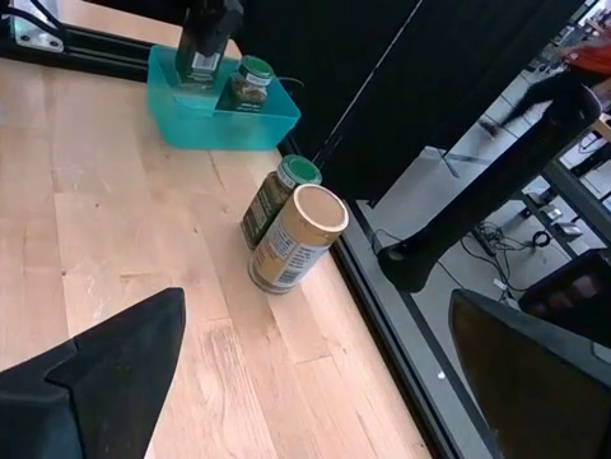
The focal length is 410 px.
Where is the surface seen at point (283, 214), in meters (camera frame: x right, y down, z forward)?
(-0.022, -0.014, 0.387)

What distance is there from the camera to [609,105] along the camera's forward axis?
7.776ft

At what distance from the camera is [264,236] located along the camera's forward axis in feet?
1.46

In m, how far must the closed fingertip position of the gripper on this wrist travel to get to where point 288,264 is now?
0.29

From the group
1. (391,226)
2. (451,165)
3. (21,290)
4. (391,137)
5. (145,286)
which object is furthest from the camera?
(451,165)

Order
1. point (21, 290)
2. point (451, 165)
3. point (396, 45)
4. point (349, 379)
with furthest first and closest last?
1. point (451, 165)
2. point (396, 45)
3. point (349, 379)
4. point (21, 290)

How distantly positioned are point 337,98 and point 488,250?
1.52 m

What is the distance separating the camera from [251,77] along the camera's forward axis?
0.50m

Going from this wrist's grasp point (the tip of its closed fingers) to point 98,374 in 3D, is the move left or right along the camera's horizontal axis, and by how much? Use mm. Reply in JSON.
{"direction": "left", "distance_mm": 36}

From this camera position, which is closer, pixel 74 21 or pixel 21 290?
pixel 21 290

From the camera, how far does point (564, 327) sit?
6.983ft

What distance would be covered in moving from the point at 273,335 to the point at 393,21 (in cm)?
126.1

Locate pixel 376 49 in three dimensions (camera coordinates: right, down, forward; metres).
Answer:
(0.236, -0.610, 1.416)

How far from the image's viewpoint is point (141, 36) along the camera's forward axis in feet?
2.06

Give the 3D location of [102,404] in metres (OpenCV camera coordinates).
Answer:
(-0.033, 0.028, 0.064)

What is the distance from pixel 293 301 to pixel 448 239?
144.6cm

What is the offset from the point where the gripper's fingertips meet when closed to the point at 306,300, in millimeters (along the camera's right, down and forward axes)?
(-3, 58, 343)

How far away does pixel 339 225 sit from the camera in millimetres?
381

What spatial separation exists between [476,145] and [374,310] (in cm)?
343.1

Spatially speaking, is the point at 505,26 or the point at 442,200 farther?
the point at 442,200

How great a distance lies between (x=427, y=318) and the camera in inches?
74.08

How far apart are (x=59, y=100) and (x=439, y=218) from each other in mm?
1552

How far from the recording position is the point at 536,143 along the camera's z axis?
4.805ft

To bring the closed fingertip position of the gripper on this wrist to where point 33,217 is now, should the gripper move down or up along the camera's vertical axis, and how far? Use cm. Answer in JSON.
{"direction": "up", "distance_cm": 3.0}

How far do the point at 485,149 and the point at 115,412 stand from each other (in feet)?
12.73

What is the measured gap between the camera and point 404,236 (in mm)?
2160
